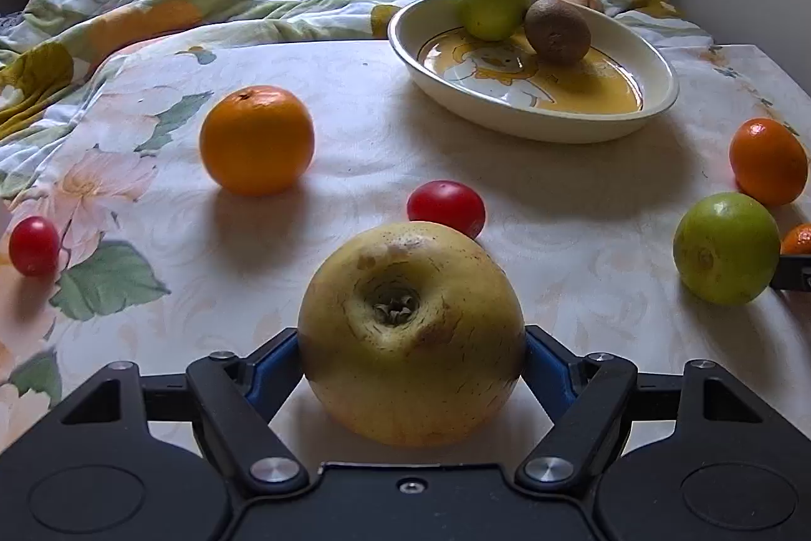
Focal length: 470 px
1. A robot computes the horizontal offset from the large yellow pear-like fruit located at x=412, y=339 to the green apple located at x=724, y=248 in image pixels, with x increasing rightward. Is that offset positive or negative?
positive
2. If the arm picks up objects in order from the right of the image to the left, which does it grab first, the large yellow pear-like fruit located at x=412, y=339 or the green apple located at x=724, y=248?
the green apple
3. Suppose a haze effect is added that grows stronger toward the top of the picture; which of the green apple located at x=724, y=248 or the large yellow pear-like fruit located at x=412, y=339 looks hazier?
the green apple
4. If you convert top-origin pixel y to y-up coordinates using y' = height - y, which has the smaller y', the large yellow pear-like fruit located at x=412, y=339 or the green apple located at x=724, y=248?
the large yellow pear-like fruit
